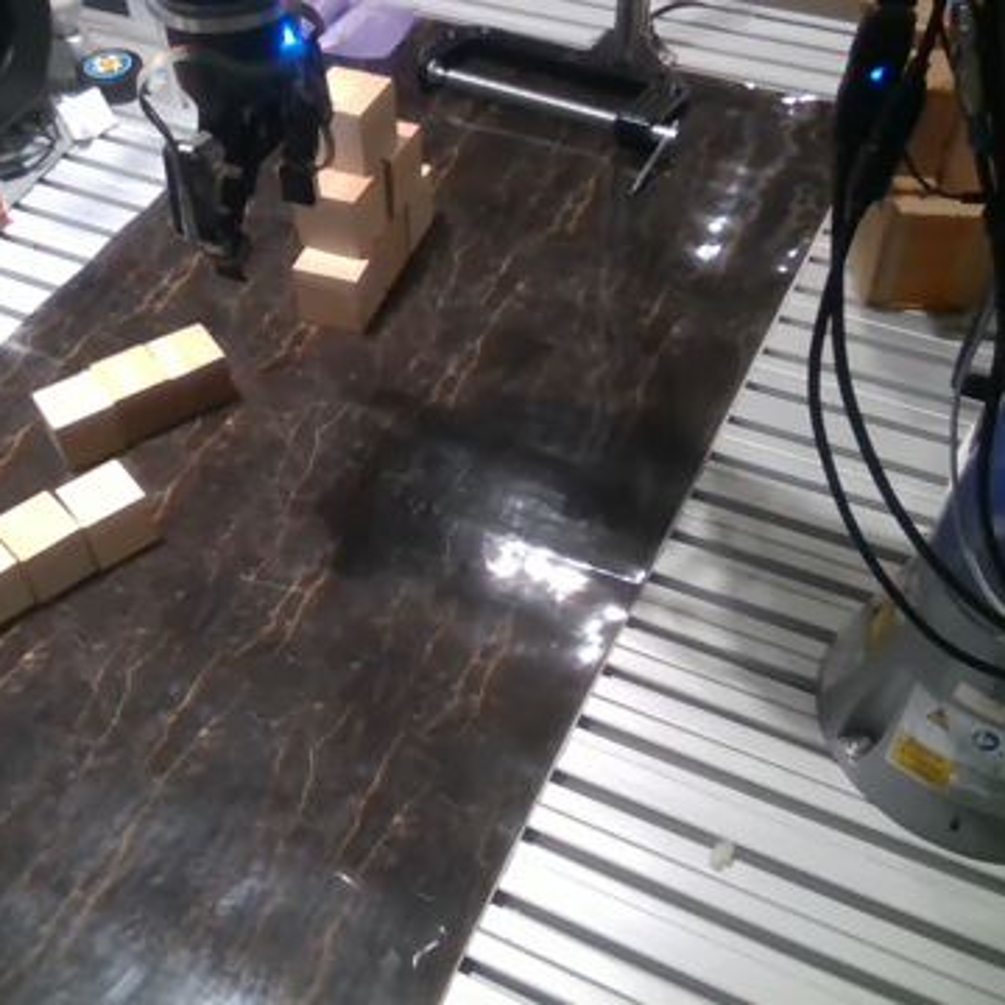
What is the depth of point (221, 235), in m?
0.769
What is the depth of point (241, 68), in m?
0.704
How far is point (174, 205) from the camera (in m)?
0.743
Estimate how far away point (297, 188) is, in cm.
85.0
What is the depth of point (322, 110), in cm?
81.8
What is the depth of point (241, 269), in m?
0.793
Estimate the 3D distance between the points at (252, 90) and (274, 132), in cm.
6.3
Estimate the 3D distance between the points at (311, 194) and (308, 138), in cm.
4.4
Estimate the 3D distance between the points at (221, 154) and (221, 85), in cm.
5.4
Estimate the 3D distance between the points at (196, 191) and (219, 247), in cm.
5.3
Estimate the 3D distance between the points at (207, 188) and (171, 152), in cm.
2.8
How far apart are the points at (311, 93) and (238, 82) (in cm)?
10.8
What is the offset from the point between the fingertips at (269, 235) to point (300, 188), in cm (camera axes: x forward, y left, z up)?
1.8, -1.8, 3.5
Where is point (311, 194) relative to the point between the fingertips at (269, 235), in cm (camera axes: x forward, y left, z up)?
1.7, -2.5, 3.1
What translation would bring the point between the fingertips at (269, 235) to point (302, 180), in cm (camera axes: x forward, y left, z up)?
1.1, -2.0, 3.9
